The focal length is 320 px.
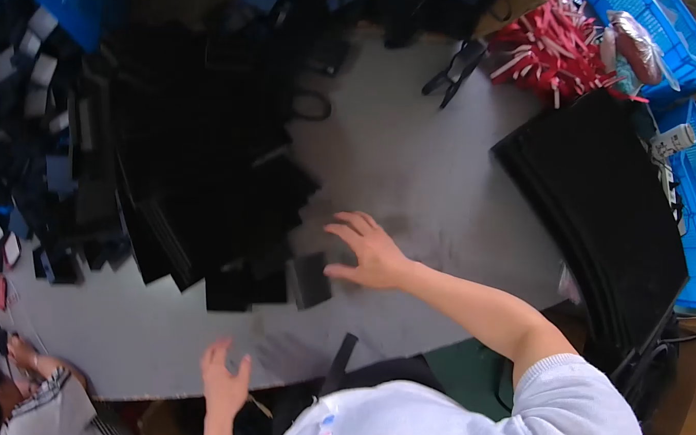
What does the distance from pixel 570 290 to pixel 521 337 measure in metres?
0.383

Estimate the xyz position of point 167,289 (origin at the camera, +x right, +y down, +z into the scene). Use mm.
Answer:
(-381, 145, 582)

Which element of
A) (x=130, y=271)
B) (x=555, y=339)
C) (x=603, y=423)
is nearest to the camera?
(x=603, y=423)

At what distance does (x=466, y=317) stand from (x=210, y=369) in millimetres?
375

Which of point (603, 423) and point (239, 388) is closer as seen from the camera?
point (603, 423)

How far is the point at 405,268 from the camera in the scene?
17.28 inches

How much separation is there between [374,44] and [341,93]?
6.22 inches

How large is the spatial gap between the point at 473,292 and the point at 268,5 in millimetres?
629

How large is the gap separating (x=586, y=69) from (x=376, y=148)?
580 millimetres

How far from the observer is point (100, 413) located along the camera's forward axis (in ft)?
2.092

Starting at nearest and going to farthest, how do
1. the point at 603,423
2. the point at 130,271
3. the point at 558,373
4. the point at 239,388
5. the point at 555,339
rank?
the point at 603,423 → the point at 558,373 → the point at 555,339 → the point at 239,388 → the point at 130,271

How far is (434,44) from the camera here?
666 mm

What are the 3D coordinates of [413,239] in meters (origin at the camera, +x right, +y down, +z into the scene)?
(0.127, 0.042, 0.611)

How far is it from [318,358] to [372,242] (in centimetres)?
26.5

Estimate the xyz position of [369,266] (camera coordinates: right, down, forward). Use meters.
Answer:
(0.031, 0.070, 0.451)

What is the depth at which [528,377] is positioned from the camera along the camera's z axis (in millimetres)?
244

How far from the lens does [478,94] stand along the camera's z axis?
667 mm

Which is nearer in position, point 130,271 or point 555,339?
point 555,339

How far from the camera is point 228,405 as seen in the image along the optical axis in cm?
37.2

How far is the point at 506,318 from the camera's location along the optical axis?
0.346 meters

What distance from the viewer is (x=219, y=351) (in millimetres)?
440

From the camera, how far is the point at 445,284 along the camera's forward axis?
41.5 cm

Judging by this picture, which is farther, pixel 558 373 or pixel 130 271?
pixel 130 271
